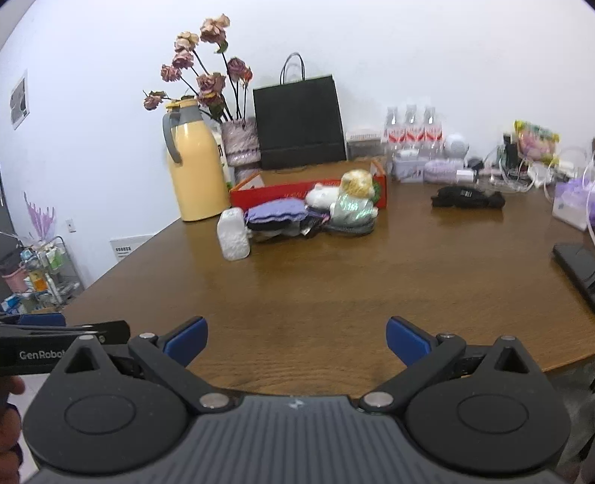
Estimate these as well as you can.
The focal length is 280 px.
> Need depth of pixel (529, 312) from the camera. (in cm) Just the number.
20.9
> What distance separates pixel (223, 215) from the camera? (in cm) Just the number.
42.8
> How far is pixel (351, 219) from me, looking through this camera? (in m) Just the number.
0.443
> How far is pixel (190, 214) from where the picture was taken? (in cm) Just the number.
67.3
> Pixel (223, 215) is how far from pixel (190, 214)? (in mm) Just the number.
292
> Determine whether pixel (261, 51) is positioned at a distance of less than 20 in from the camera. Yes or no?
No
